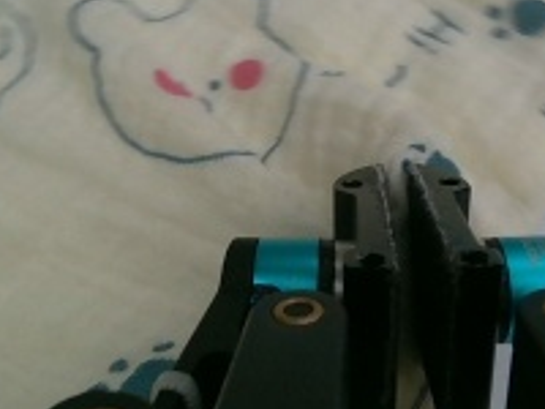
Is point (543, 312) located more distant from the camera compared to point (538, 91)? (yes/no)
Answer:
No.
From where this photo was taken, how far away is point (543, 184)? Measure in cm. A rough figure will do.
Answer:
11 cm.
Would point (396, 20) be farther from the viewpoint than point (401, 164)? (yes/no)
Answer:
Yes.
